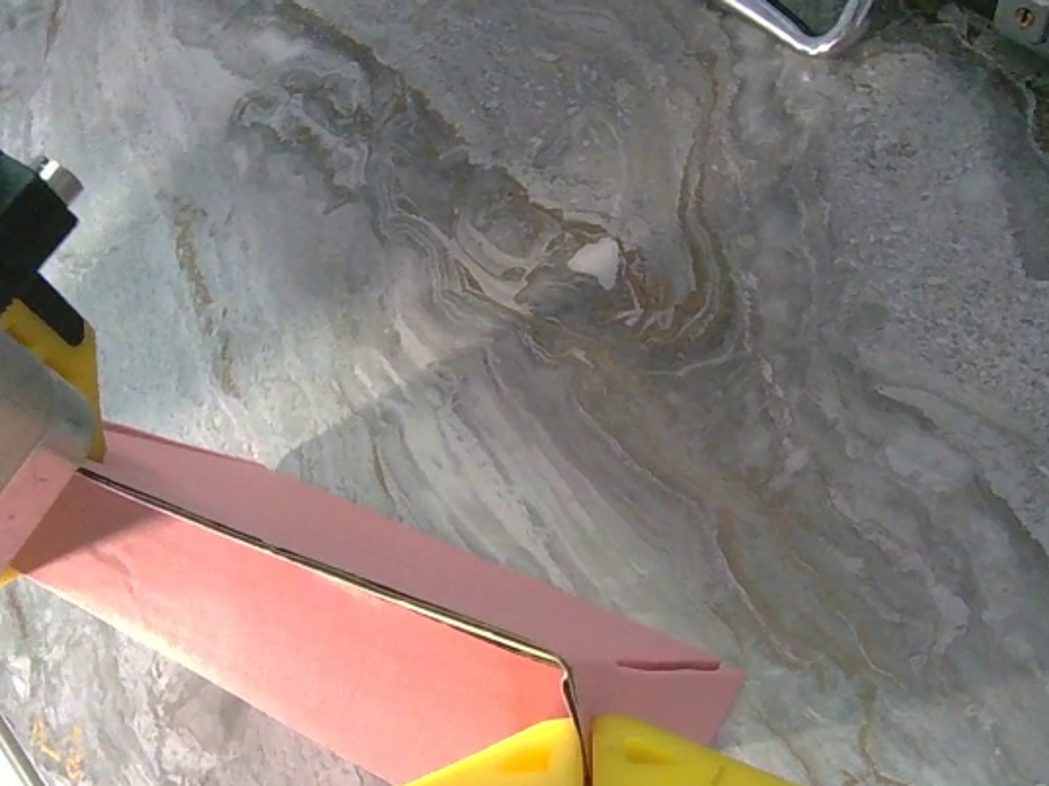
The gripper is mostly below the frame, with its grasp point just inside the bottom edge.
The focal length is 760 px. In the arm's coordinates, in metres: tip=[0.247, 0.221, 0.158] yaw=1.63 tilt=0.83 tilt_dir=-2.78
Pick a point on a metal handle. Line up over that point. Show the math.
Metal handle: at (837, 38)
Going straight down, the gripper lands at: (743, 745)
Gap right in the image ≈ 0.057 m
Gap up in the image ≈ 0.227 m
Image right, in the arm's axes = (cos(yaw), sin(yaw)) = (cos(1.63), sin(1.63)) = (-0.059, 0.998)
Image up, in the arm's axes = (-sin(yaw), cos(yaw)) = (-0.998, -0.059)
Move = gap right × image right + gap up × image up = 0.057 × (-0.059, 0.998) + 0.227 × (-0.998, -0.059) = (-0.230, 0.043) m
Target = tip + move = (0.247, 0.221) + (-0.230, 0.043) = (0.017, 0.264) m
Length of the move = √((-0.230)² + 0.043²) = 0.234 m
Lined up already (within 0.02 m)? 0.234 ≥ 0.02, so no
